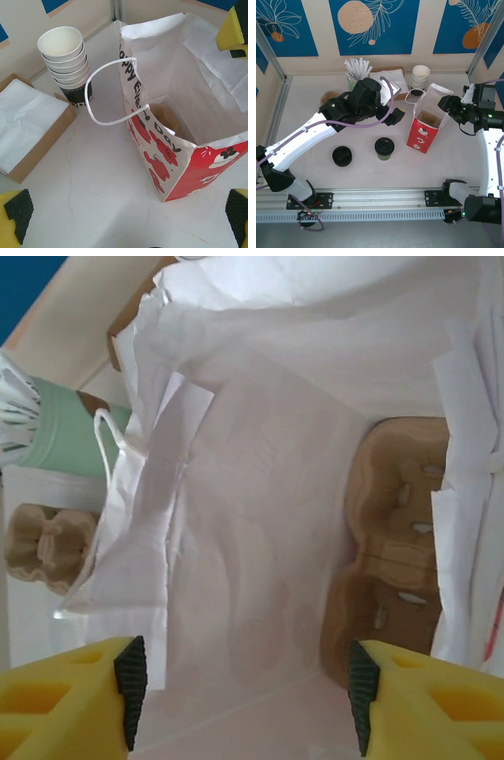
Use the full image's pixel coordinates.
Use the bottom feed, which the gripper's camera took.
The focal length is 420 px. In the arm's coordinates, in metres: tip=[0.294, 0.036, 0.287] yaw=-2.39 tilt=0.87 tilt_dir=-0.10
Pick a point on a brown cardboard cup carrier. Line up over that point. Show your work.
Brown cardboard cup carrier: at (391, 553)
Where the gripper would land: (473, 596)
Offset right in the picture ≈ -0.054 m
Offset up in the picture ≈ 0.033 m
Picture right, in the arm's axes = (cos(yaw), sin(yaw)) = (cos(-2.39), sin(-2.39)) = (-0.731, -0.683)
Picture up, in the arm's axes = (-sin(yaw), cos(yaw)) = (0.683, -0.731)
Move = offset right × picture right + offset up × picture up = -0.054 × (-0.731, -0.683) + 0.033 × (0.683, -0.731) = (0.062, 0.013) m
Target = tip + move = (0.294, 0.036) + (0.062, 0.013) = (0.356, 0.049) m
Length of the move = √(0.062² + 0.013²) = 0.063 m
Lined up to begin with (within 0.02 m)? 0.063 ≥ 0.02, so no
